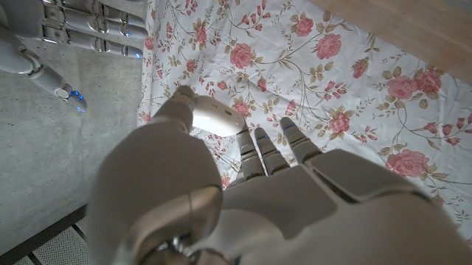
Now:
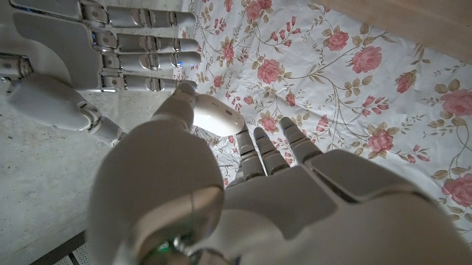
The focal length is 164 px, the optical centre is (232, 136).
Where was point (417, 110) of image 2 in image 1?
[368, 94]
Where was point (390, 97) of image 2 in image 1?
[347, 82]
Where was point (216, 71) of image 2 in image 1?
[189, 54]
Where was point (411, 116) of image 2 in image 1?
[363, 100]
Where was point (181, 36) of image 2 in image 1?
[149, 15]
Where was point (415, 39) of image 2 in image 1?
[368, 28]
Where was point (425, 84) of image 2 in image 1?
[375, 70]
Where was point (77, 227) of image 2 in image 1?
[38, 224]
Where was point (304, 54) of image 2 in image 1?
[274, 39]
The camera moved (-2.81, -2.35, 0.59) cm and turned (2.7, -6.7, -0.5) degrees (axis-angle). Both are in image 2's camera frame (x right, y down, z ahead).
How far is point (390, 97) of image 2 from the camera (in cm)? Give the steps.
Match in image 1: (347, 82)
Lens distortion: small
Corrected for the turn = (347, 82) rotated by (-2.7, 6.7, 0.5) degrees = (377, 87)
Shift in x = 377 - 390 = -13 px
Pixels from centre = 377 - 232 = 145 px
Depth = (focal length * move right - pixels from centre * move ahead) / shift = (164 * (-2.81) - 145 * 0.59) / (-13) = (-460.84 - 85.55) / (-13) = -546.39 / (-13) = 42.0 cm
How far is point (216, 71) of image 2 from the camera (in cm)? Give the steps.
Match in image 1: (189, 54)
Lens distortion: small, but non-square pixels can throw off triangulation
Depth ~ 72.8 cm
